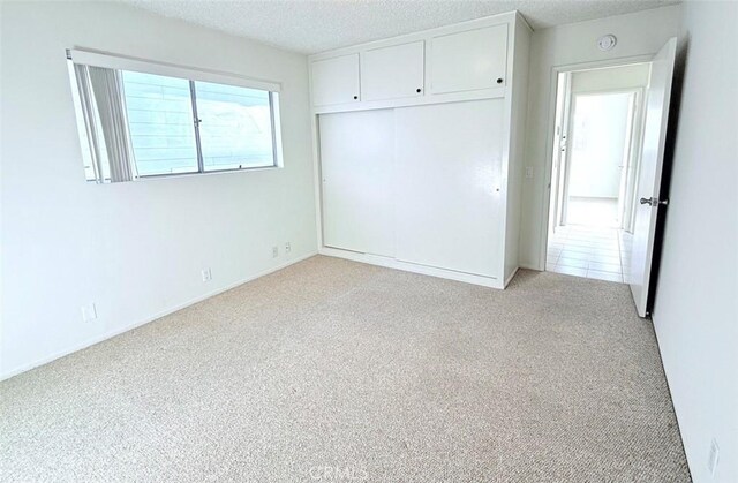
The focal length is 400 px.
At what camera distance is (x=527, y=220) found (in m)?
4.26

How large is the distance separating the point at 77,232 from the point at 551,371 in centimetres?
326

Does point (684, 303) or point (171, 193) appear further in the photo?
point (171, 193)

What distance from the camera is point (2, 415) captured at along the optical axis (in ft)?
7.04

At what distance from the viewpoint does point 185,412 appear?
214cm

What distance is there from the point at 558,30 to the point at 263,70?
9.39 feet

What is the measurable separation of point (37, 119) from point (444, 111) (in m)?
3.11

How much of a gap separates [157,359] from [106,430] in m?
0.69

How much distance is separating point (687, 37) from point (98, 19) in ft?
13.1

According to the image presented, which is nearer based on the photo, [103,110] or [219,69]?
[103,110]

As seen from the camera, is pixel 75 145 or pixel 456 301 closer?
pixel 75 145

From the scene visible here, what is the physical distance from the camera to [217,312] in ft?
11.2

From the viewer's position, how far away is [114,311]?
3.05 m

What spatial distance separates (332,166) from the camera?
4789 mm

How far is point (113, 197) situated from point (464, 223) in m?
2.99

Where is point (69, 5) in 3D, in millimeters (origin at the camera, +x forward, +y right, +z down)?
(2584, -1941, -1534)

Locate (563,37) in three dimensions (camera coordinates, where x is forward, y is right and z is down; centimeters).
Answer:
(370, 181, -190)

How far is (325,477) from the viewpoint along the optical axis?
66.5 inches

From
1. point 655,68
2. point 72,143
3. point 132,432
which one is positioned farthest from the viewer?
point 655,68

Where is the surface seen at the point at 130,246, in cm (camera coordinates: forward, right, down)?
(310, -185, 4)

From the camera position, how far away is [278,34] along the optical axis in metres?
3.66

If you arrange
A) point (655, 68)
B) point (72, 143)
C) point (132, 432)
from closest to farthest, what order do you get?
1. point (132, 432)
2. point (72, 143)
3. point (655, 68)

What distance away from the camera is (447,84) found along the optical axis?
367 cm
